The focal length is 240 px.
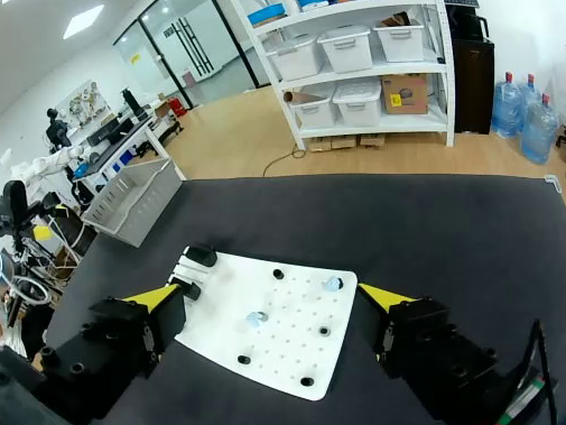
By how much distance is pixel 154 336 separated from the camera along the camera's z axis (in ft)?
0.23

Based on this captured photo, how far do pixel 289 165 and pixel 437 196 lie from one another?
1.53 m

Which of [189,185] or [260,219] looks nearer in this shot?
[260,219]

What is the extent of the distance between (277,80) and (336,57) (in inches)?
17.96

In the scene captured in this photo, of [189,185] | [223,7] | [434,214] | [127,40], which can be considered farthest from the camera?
[127,40]

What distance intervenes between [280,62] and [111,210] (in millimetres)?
1241

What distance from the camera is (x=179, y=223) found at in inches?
18.72

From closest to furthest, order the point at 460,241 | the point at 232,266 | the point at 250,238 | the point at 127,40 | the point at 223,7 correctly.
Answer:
the point at 460,241 < the point at 232,266 < the point at 250,238 < the point at 223,7 < the point at 127,40

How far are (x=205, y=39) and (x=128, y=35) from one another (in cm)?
193.9

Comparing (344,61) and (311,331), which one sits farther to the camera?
(344,61)

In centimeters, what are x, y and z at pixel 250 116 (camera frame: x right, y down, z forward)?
(-38.9, -116.6, 268.9)

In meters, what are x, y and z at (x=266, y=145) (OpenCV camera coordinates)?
(-0.152, -0.613, 2.102)

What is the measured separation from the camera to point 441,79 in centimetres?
128.3

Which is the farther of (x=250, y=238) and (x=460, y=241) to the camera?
(x=250, y=238)

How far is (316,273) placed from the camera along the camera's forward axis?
0.944 ft

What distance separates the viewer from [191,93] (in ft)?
12.65

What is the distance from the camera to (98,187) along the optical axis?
2.50 m

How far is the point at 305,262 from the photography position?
0.31 m

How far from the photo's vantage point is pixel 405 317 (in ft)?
0.21

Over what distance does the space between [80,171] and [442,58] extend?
3064 mm

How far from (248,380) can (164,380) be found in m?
0.14

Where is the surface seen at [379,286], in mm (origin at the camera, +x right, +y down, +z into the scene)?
(112, 87, 251)

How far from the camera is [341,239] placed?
313 millimetres
